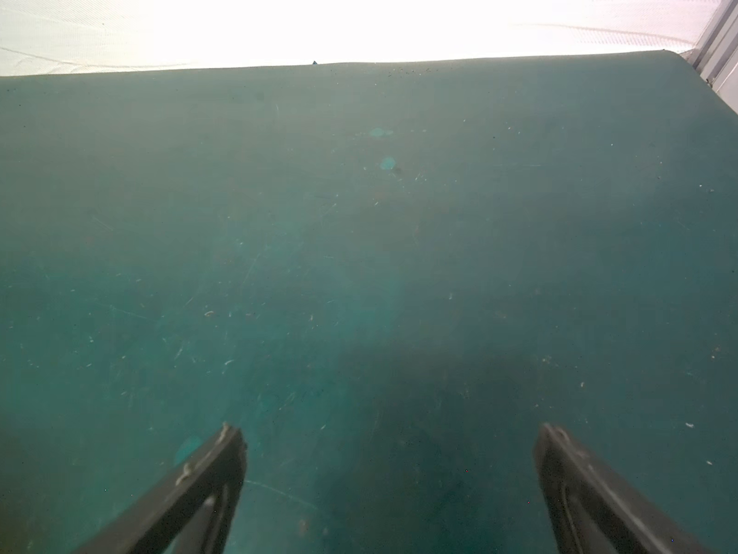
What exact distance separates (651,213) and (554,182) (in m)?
0.07

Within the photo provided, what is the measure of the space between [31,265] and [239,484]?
0.26 m

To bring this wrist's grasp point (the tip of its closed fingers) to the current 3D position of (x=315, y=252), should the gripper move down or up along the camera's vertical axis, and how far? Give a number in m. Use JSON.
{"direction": "up", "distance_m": 0.067}

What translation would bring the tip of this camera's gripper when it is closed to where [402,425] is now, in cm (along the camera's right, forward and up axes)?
(1.0, 6.3, -2.0)

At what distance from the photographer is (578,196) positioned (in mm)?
236

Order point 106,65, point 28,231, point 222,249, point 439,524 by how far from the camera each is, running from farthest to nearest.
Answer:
point 106,65 → point 28,231 → point 222,249 → point 439,524

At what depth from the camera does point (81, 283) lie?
224 millimetres

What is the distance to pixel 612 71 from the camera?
1.097 ft

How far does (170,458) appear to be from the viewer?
15.7cm

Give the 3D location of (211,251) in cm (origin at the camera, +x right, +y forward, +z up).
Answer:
(-11.6, 23.2, 1.7)

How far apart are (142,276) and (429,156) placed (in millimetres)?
243

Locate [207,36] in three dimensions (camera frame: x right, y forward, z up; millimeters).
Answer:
(-200, 386, 278)

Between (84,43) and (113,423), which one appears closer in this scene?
(113,423)

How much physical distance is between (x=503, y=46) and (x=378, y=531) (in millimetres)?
450

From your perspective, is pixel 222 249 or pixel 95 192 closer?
pixel 222 249

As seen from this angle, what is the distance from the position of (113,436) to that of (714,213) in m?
0.41

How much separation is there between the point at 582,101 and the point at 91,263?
1.500ft

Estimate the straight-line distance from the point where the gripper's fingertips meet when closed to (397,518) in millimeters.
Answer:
64

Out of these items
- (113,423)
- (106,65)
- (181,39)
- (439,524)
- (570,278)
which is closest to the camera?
(439,524)

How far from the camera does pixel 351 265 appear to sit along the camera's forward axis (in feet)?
0.70

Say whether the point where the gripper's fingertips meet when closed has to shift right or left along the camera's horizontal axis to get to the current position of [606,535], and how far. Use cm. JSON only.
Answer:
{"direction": "right", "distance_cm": 4.5}

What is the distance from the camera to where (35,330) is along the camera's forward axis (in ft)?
0.67

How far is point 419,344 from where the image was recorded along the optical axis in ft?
0.59

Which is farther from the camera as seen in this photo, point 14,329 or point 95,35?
point 95,35

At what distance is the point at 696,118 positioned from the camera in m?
0.28

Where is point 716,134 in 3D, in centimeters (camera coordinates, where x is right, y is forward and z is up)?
(30.9, 26.6, 11.8)

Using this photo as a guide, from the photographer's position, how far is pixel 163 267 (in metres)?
0.23
